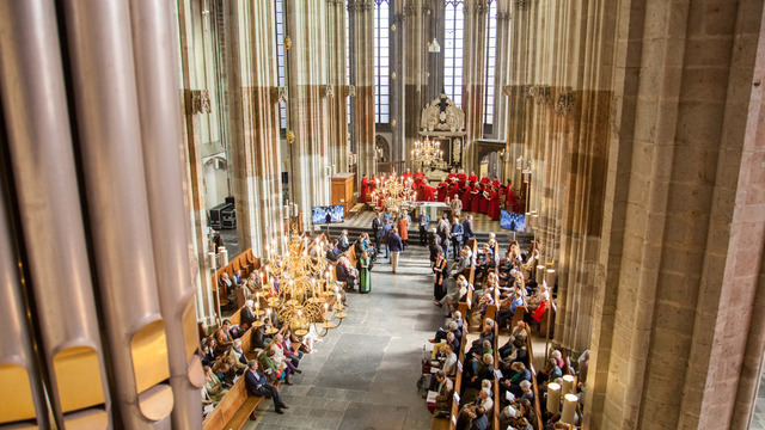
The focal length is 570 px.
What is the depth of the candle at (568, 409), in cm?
694.1
